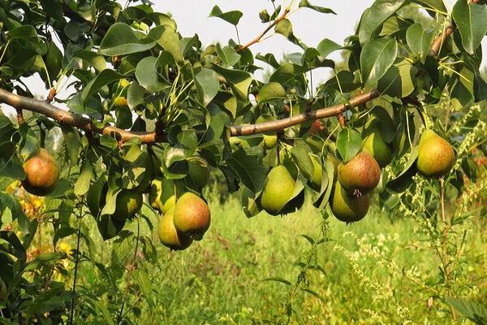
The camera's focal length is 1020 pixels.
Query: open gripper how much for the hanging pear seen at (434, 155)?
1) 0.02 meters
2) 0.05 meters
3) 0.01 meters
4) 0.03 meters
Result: 2)
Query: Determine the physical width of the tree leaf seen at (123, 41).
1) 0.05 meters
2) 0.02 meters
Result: 1)
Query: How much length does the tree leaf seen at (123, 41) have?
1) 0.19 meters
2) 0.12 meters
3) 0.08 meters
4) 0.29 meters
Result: 3)
